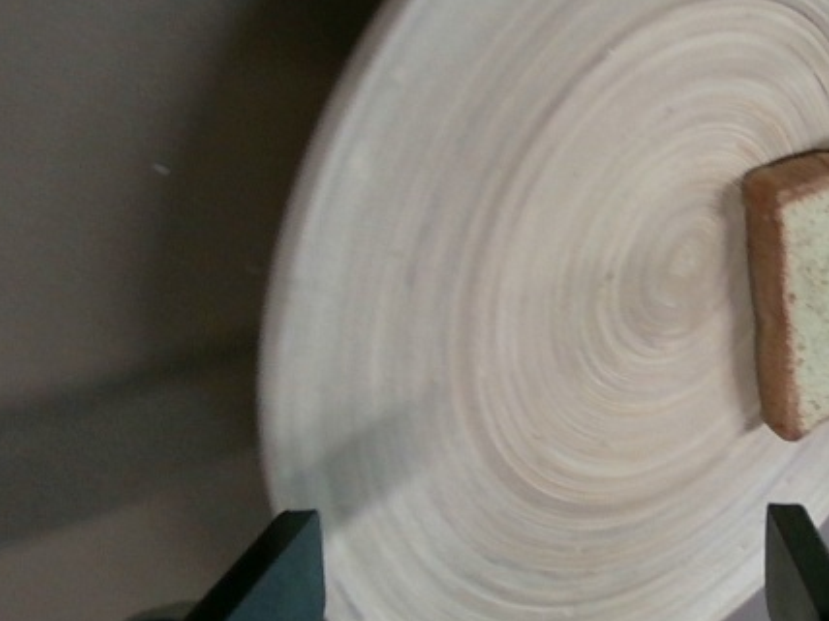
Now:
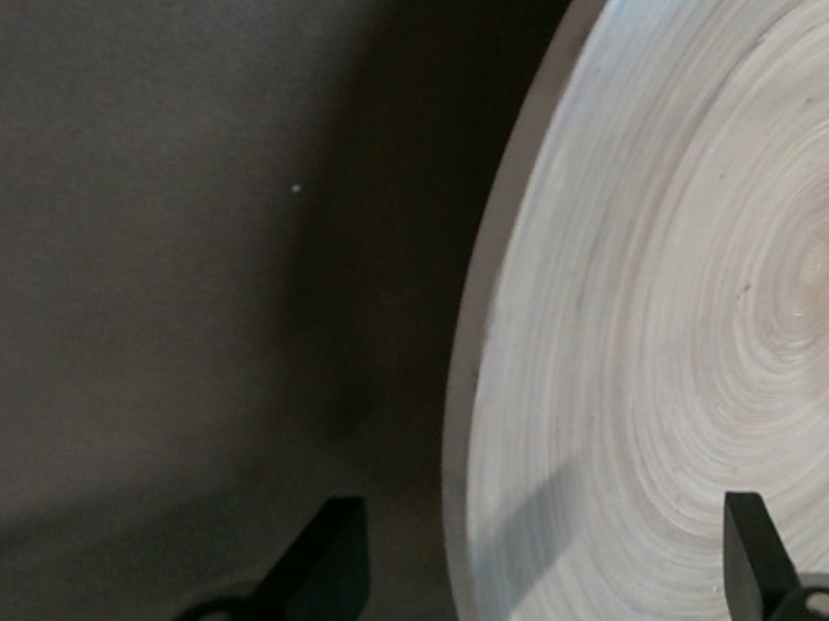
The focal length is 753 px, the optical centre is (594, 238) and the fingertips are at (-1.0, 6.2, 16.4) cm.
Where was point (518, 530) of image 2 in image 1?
[342, 466]
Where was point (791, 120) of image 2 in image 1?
[650, 127]
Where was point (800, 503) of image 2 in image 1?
[676, 480]
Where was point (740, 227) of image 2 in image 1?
[600, 221]
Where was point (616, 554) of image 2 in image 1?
[466, 506]
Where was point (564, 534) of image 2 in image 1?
[401, 479]
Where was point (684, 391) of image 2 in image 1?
[543, 367]
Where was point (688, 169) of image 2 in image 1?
[534, 166]
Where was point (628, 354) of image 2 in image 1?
[476, 328]
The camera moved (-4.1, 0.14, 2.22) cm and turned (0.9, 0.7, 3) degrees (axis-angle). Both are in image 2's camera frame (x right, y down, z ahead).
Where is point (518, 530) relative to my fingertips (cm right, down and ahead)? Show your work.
Match in image 1: (342, 466)
Lens distortion: small
Corrected for the turn = (342, 466) rotated by (-0.9, -0.7, -3) degrees = (343, 493)
Parallax in x = 343 − 518 = -175 px
Pixels from centre = 343 − 594 = -251 px
Depth = (focal length × move right − pixels from centre × move ahead) ÷ parallax = (753 × (-4.1) − (-251) × 2.22) ÷ (-175) = (-3087.3 − (-557.22)) ÷ (-175) = -2530.08 ÷ (-175) = 14.5 cm
Right of the camera = (x − centre x) × depth ÷ focal length = (518 − 594) × 14.5 ÷ 753 = -1.5 cm
Down from the camera = (y − centre y) × depth ÷ focal length = (530 − 238) × 14.5 ÷ 753 = 5.6 cm
From the fingertips = (right, down, depth) − fingertips = (-1.5, 5.6, 14.5) − (-1.0, 6.2, 16.4) = (-0.5, -0.6, -1.9) cm
If I closed now, would that point be between the fingertips? yes
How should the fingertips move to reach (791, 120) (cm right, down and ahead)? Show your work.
Match in image 1: (650, 127)
Lens distortion: small
Corrected for the turn = (650, 127) rotated by (-0.9, -0.7, -3) degrees = (635, 137)
Parallax in x = 635 − 791 = -156 px
Pixels from centre = 635 − 594 = 41 px
Depth = (focal length × move right − pixels from centre × move ahead) ÷ parallax = (753 × (-4.1) − 41 × 2.22) ÷ (-156) = (-3087.3 − 91.02) ÷ (-156) = -3178.32 ÷ (-156) = 20.4 cm
Right of the camera = (x − centre x) × depth ÷ focal length = (791 − 594) × 20.4 ÷ 753 = 5.3 cm
Down from the camera = (y − centre y) × depth ÷ focal length = (120 − 238) × 20.4 ÷ 753 = -3.2 cm
From the fingertips = (right, down, depth) − fingertips = (5.3, -3.2, 20.4) − (-1.0, 6.2, 16.4) = (6.3, -9.4, 4.0) cm
If I closed now, would that point be between the fingertips? no
